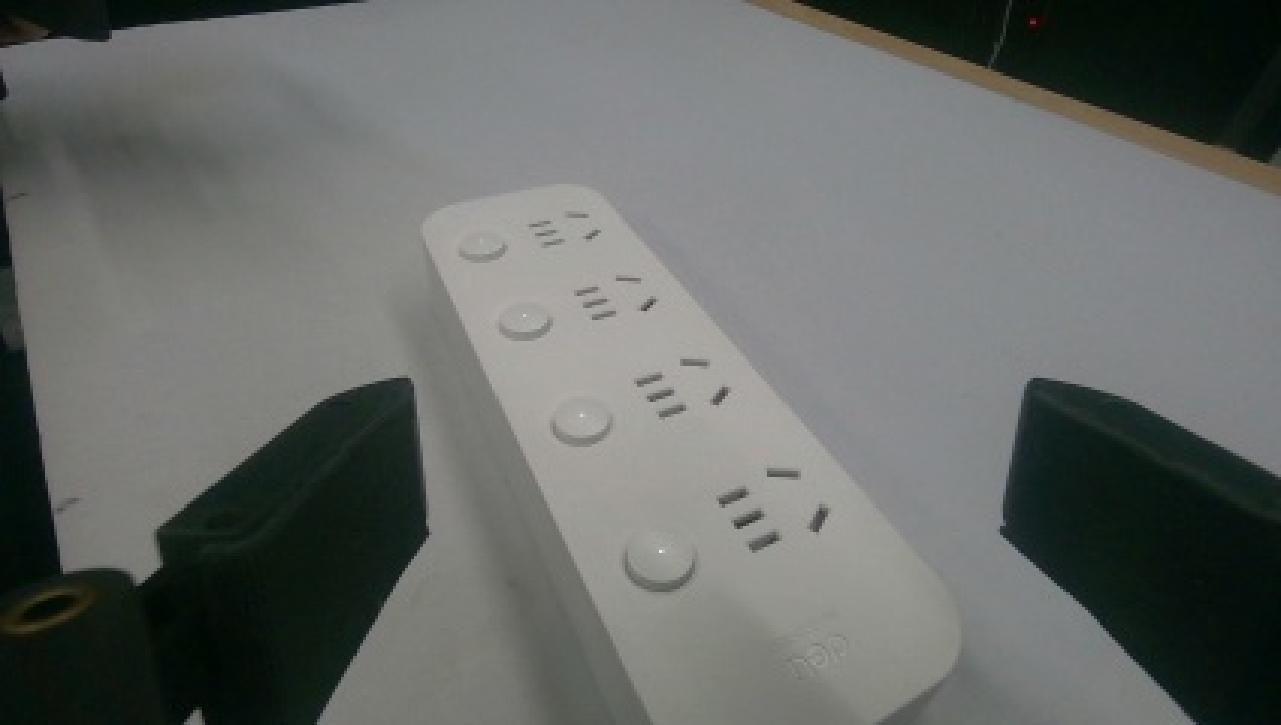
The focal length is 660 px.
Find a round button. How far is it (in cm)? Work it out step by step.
Location: (660, 557)
Edge pixels: (626, 561), (693, 561)
Size in pixels = 693 - 626 = 67 px
Actual size: about 1.4 cm
Distance = focal length * actual size / size in pixels = 660 * 1.4 / 67 = 13.8 cm
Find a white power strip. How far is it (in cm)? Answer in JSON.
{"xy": [762, 611], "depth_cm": 13.1}
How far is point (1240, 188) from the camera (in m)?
0.34
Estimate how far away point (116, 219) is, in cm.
27.5
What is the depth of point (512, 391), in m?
0.17
